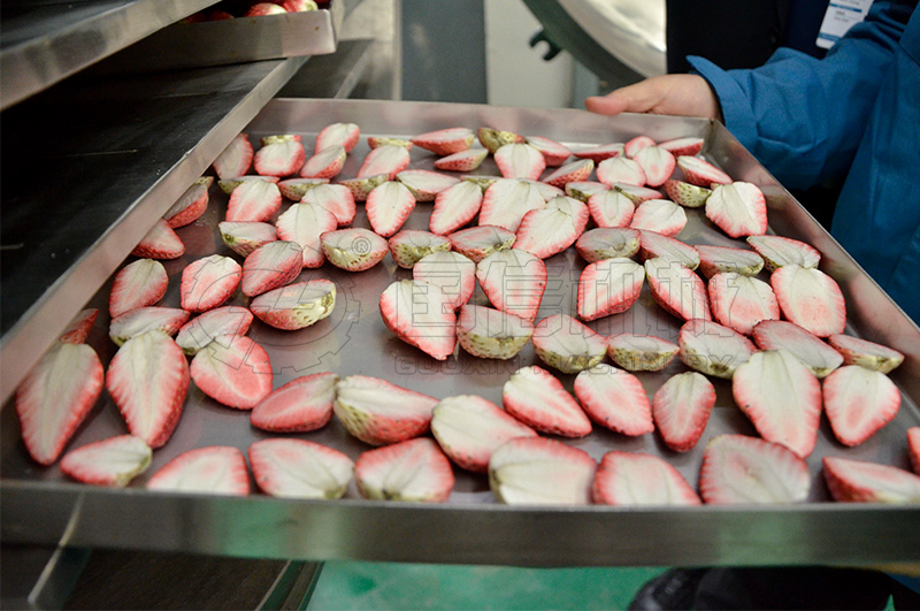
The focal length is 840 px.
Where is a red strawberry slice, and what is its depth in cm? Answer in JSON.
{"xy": [58, 398], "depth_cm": 28.4}
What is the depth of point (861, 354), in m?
0.323
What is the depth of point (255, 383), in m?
0.307
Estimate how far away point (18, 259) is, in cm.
25.9
